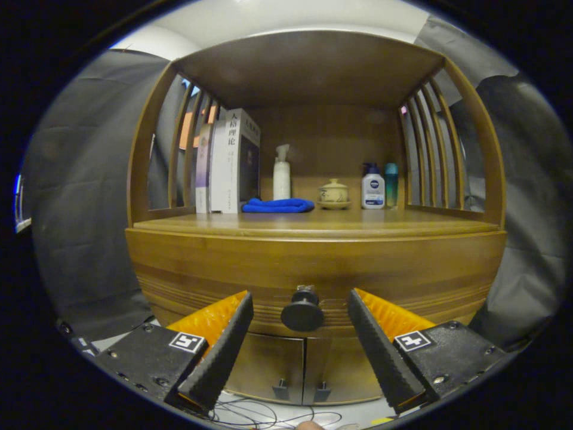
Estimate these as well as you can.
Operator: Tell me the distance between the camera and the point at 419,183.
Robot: around 14.7 inches
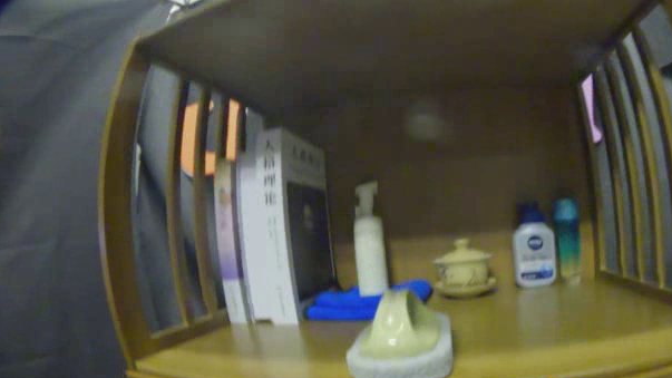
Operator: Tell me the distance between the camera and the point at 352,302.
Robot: around 16.0 inches
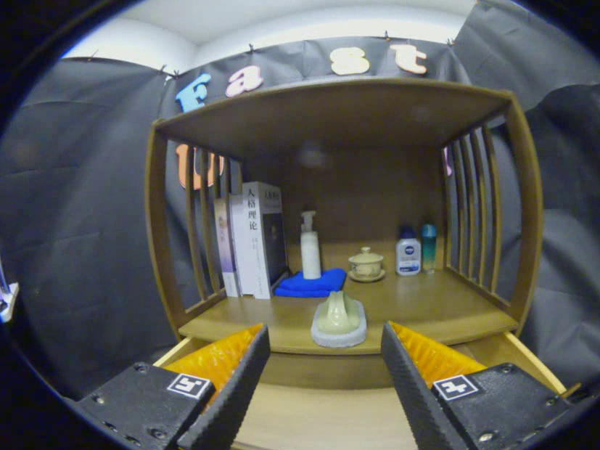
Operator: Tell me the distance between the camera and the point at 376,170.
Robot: around 21.6 inches
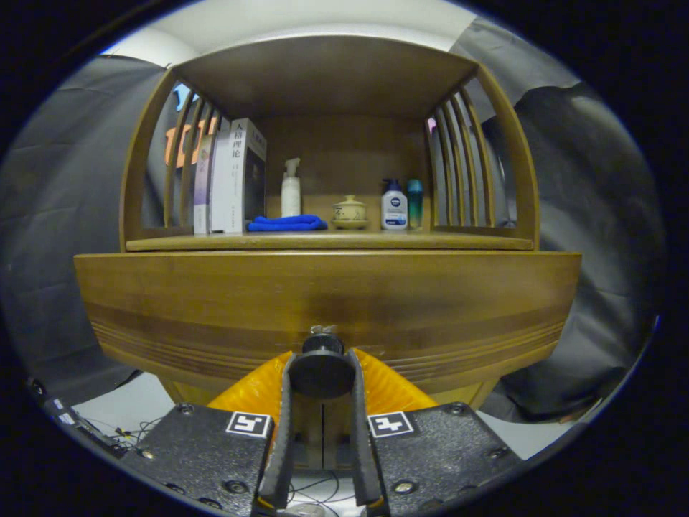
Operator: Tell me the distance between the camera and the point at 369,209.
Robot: around 21.5 inches
